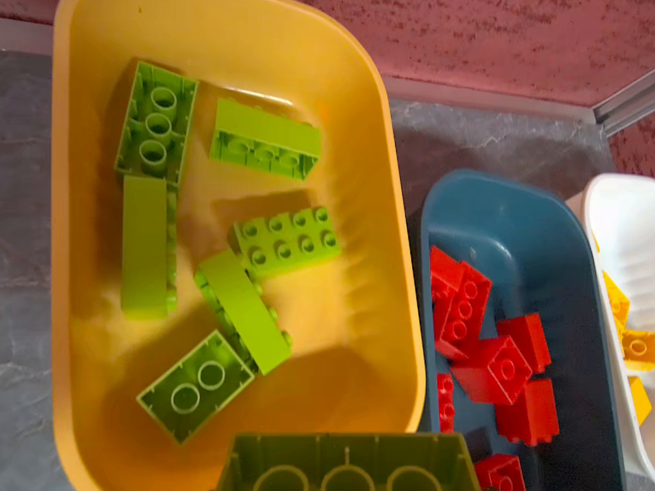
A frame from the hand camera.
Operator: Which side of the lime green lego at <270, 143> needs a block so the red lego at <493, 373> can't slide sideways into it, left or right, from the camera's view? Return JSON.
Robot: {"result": "right"}
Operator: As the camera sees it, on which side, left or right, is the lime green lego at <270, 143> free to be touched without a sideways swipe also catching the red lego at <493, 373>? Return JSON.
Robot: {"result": "left"}
